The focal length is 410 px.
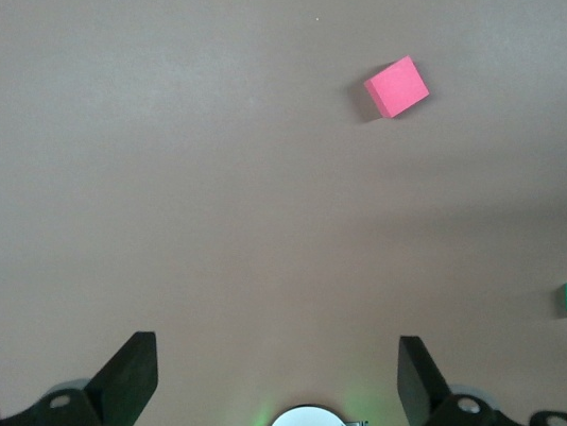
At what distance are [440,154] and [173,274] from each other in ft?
1.514

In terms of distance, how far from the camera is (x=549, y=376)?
2.257ft

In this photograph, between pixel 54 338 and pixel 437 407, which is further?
pixel 54 338

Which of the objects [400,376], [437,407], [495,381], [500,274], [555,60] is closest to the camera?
[437,407]

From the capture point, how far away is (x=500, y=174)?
0.612 metres

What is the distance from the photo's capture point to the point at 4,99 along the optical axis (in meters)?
0.628

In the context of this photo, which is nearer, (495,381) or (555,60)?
(555,60)

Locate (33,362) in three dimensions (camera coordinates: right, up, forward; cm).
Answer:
(-43.0, -25.8, 73.3)

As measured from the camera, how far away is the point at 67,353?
2.378 feet

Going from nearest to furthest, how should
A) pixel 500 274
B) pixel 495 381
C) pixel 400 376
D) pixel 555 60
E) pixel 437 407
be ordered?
pixel 437 407, pixel 400 376, pixel 555 60, pixel 500 274, pixel 495 381

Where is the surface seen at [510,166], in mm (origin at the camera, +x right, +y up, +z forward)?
(347, 71, 609)

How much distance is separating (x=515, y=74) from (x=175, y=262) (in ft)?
1.948

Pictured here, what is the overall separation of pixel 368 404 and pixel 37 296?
591 millimetres

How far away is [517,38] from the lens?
56.7cm

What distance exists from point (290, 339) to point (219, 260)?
0.589 ft

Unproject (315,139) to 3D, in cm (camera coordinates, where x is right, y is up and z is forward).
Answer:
(4.9, 11.0, 61.6)

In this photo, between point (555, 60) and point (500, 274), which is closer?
point (555, 60)

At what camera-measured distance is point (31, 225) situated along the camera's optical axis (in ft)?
2.208

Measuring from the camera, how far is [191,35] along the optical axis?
0.592m

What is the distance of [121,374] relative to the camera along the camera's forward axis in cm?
12.5

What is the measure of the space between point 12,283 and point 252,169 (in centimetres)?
44.4

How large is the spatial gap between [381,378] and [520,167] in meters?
0.416

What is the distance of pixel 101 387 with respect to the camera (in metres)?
0.118
